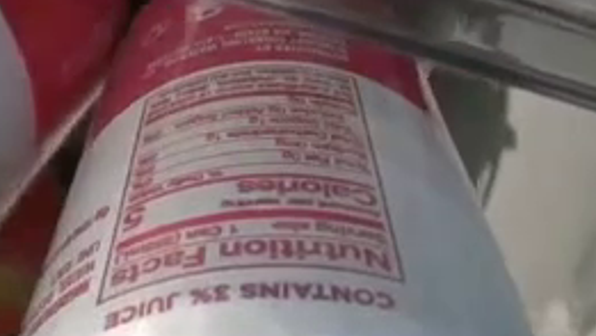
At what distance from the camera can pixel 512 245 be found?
17.6cm

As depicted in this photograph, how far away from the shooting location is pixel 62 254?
0.084m

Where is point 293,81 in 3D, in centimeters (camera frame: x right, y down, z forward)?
(-0.1, -1.1, 9.7)

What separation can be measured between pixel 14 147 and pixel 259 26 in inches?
1.54

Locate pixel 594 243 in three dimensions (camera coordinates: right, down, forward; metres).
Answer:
(0.066, 0.017, 0.173)

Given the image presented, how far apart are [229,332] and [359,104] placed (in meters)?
0.040

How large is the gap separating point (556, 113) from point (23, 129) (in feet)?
0.351

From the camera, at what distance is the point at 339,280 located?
0.233 ft

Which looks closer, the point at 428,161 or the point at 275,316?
the point at 275,316

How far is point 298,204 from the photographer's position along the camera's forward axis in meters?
0.078

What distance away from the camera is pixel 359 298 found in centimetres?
7.0

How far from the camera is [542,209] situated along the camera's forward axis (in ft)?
0.559

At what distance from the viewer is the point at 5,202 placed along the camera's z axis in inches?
4.07

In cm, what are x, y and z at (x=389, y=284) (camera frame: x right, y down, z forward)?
(0.9, 1.1, 7.3)

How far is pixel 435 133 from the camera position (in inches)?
4.04

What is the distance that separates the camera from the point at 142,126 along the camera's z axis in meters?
0.094

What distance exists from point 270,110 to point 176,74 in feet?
0.057

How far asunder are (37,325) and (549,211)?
126 mm

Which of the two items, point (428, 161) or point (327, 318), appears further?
point (428, 161)

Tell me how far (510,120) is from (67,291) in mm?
112
